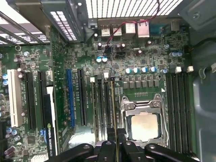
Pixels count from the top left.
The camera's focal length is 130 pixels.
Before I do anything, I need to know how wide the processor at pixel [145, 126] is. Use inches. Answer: I'd say 1.7 inches.
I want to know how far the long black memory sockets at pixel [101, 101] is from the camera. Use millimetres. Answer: 218 millimetres from the camera.
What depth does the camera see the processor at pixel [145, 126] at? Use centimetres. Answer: Somewhere near 21.6 centimetres.
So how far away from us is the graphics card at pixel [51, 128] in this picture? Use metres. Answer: The depth is 0.146 metres.
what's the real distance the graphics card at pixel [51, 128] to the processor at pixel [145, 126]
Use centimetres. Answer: About 14.3 centimetres apart.
